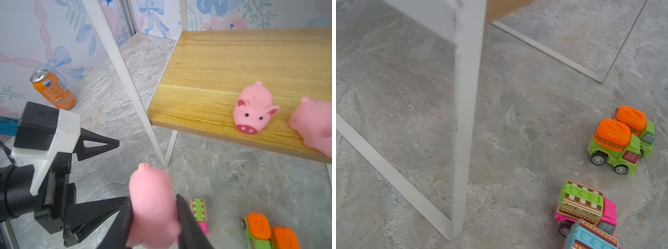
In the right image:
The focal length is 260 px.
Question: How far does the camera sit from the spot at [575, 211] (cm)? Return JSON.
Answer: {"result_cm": 19.6}

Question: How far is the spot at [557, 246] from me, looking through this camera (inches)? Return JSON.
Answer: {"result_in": 8.0}

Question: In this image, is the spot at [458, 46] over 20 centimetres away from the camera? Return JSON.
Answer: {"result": false}

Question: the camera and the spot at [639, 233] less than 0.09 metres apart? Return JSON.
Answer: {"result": false}

